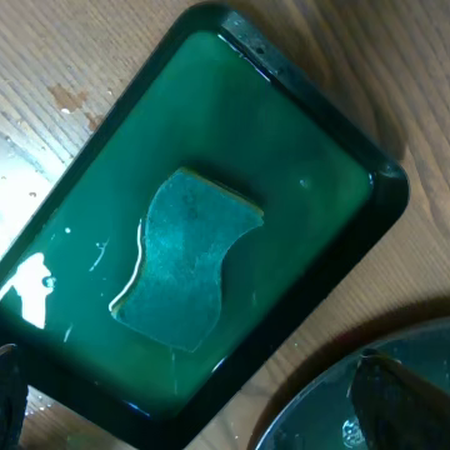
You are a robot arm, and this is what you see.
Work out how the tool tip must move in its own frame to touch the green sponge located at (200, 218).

0.007 m right / 0.041 m down / 0.171 m forward.

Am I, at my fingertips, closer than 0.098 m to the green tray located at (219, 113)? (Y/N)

N.

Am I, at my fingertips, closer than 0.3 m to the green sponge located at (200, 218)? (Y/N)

Y.

